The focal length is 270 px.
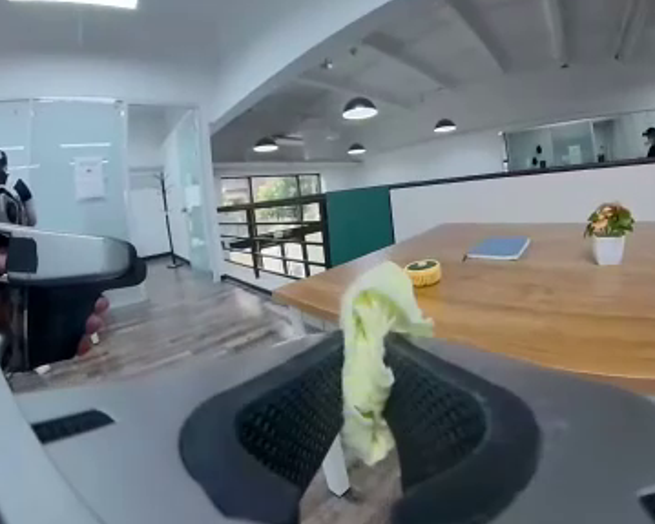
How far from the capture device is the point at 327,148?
17.149 feet

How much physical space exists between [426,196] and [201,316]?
7.814ft

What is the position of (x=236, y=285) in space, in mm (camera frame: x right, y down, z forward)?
(-1173, 325, 3598)

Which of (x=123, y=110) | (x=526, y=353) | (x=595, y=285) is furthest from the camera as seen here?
(x=123, y=110)

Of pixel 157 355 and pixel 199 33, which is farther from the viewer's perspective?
pixel 199 33

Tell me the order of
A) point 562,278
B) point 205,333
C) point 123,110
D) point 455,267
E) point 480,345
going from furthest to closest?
point 123,110, point 205,333, point 455,267, point 562,278, point 480,345

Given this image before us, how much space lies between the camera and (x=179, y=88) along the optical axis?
10.155ft

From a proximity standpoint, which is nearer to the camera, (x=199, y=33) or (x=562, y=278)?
(x=562, y=278)

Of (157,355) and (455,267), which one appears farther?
(157,355)

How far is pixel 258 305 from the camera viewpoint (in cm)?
289.7

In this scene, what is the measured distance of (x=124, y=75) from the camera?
2.598m

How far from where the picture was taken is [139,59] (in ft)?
8.626

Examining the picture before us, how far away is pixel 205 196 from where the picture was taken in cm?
367.2

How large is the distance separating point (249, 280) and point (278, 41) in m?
2.764

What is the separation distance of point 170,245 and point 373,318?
19.072 ft

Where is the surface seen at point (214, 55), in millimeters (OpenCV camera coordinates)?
(-1759, -2872, 3203)

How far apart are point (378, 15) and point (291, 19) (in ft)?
3.498

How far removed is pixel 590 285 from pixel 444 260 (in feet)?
1.294

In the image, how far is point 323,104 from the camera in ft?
16.094

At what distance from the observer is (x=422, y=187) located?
1.410m

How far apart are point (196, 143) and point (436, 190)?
351.2 centimetres

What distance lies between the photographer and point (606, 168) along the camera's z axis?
2.413 ft

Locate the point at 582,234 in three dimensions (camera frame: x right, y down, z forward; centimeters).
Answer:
(87.7, -5.0, 72.6)
